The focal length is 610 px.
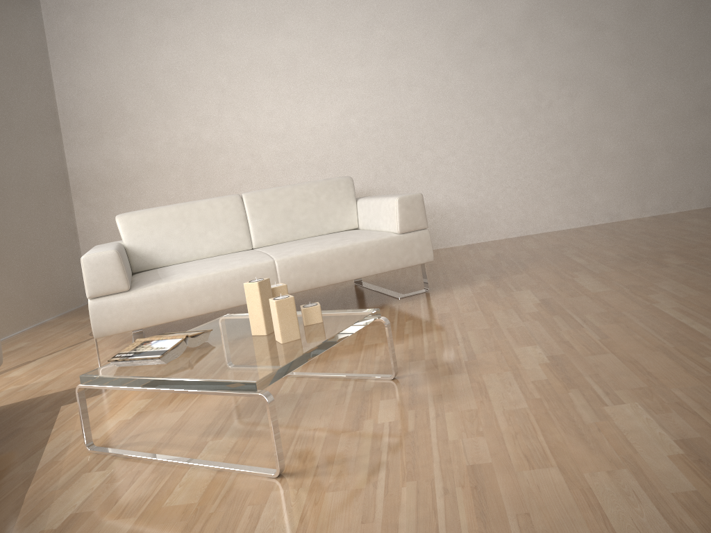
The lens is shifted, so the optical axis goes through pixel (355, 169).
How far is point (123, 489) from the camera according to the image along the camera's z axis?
164cm

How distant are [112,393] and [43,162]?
3.15m

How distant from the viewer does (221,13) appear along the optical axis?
5281 mm

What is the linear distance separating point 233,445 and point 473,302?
5.19ft

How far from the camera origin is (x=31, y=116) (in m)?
5.02

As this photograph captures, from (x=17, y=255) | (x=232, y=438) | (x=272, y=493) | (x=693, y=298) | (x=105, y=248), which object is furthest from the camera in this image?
(x=17, y=255)

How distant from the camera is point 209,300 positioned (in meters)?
2.95

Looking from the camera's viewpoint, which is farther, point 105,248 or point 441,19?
point 441,19

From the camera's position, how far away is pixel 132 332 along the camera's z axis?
3.66 m

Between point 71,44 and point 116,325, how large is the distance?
11.4ft

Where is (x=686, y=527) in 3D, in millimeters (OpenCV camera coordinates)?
(607, 656, 1115)

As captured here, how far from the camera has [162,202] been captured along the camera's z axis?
5.34m

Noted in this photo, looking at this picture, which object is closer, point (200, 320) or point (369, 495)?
point (369, 495)

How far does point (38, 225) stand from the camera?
4.87 metres

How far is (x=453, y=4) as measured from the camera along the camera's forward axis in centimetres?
510

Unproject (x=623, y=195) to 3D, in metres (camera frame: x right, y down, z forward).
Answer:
(2.20, 0.21, 4.99)

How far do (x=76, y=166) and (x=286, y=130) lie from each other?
6.31ft

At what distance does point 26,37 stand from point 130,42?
2.72 feet

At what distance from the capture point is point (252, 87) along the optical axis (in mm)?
5261

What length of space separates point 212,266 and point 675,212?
382cm

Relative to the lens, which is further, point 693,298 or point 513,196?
point 513,196

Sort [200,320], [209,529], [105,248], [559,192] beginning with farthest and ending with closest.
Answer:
[559,192], [200,320], [105,248], [209,529]

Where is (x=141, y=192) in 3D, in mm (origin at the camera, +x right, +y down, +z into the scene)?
(-1886, 205, 5354)
